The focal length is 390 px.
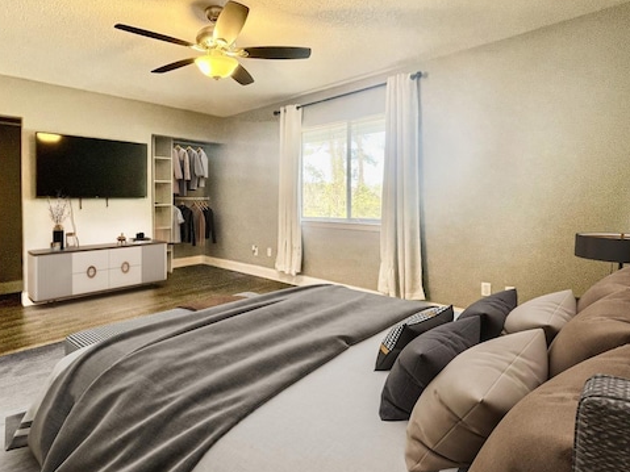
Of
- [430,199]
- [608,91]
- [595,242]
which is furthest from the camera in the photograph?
[430,199]

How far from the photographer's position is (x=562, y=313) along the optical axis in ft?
4.62

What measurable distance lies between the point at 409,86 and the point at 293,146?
5.45ft

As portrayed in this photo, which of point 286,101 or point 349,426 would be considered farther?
point 286,101

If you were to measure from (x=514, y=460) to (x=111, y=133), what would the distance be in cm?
539

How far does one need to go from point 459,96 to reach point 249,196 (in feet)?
10.6

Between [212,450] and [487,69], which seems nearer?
[212,450]

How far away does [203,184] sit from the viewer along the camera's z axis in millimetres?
6140

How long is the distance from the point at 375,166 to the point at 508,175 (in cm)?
139

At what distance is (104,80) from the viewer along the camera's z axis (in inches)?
165

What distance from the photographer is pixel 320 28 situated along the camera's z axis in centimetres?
308

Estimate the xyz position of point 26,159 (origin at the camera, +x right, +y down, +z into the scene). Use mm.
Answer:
(-3291, -870, 4107)

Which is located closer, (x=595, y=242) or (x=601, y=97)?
(x=595, y=242)

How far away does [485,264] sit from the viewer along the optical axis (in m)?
3.65

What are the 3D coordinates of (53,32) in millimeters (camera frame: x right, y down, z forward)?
(-2152, -1676, 2942)

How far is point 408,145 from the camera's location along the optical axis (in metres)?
3.93

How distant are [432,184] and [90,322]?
349cm

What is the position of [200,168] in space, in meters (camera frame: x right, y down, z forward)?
(-1.81, -1.06, 5.92)

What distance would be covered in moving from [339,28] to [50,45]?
254cm

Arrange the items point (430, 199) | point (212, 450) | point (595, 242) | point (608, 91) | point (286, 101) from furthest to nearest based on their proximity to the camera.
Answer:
point (286, 101) > point (430, 199) > point (608, 91) > point (595, 242) > point (212, 450)

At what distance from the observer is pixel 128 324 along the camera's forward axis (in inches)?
77.1

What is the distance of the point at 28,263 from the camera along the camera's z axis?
4.06 meters

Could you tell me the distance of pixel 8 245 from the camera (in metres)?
4.41
